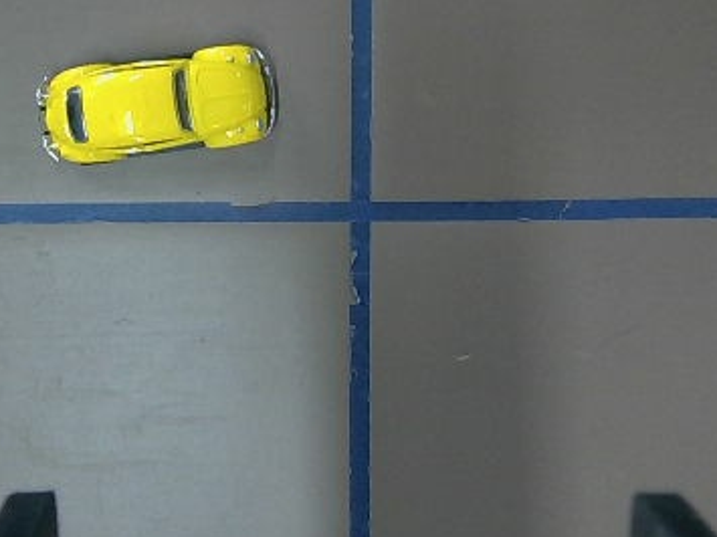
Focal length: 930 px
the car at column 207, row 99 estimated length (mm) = 112
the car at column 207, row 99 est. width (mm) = 42
